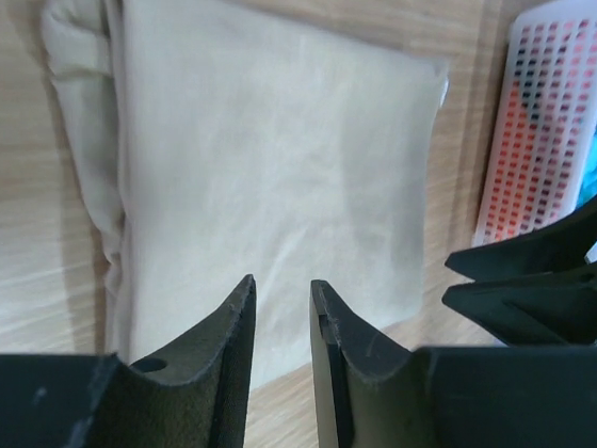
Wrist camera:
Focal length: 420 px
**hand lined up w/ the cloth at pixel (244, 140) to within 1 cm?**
no

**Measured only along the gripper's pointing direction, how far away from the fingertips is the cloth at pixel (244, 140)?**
0.088 m

